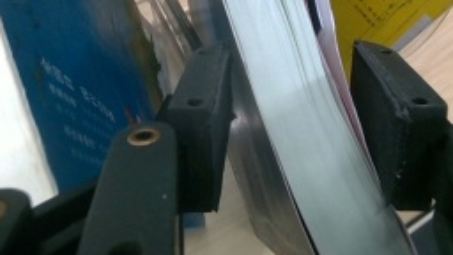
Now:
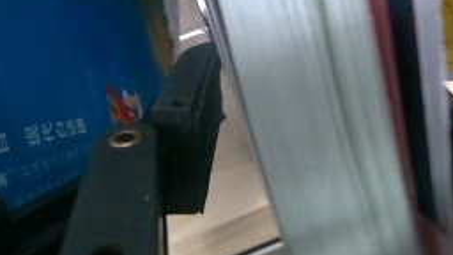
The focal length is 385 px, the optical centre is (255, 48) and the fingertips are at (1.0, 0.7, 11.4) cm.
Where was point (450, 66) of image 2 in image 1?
[390, 39]
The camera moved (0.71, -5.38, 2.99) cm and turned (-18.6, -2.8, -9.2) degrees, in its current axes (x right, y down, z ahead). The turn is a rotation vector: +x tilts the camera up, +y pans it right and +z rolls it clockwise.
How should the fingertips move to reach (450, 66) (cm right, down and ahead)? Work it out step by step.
Match in image 1: (390, 39)
Lens distortion: small
Corrected for the turn = (390, 39) rotated by (18.6, 2.8, 9.2) degrees = (430, -67)
Shift in y = -67 - 66 = -133 px
Pixels from centre = -67 - 48 = -115 px
Depth = (focal length · move down - pixels from centre · move ahead) / shift = (385 · (-5.38) - (-115) · 2.99) / (-133) = (-2071.3 - (-343.85)) / (-133) = -1727.45 / (-133) = 13.0 cm
Right of the camera = (x - centre x) · depth / focal length = (450 - 255) · 13.0 / 385 = 6.6 cm
Down from the camera = (y - centre y) · depth / focal length = (66 - 48) · 13.0 / 385 = 0.6 cm
Offset = (right, down, depth) - fingertips = (6.6, 0.6, 13.0) - (1.0, 0.7, 11.4) = (5.6, -0.1, 1.6) cm
Between the fingers? no
